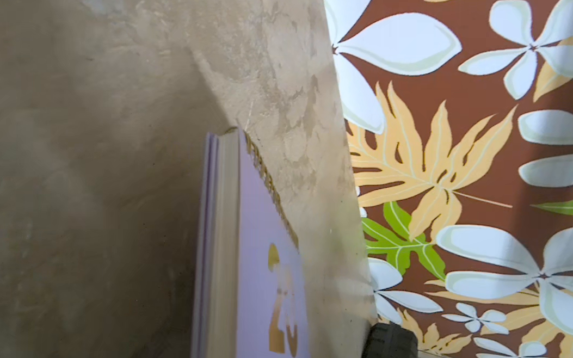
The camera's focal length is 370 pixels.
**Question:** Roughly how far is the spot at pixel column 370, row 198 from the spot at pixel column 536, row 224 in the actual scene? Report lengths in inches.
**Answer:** approximately 7.4 inches

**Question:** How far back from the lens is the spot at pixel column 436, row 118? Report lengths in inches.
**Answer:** approximately 16.1 inches

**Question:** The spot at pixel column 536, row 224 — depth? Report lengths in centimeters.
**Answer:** approximately 48.3 centimeters

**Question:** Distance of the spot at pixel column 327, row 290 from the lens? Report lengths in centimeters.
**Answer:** approximately 36.6 centimeters

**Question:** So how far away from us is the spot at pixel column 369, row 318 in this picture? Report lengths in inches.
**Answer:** approximately 24.1 inches

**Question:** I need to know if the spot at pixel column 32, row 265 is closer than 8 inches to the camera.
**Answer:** yep

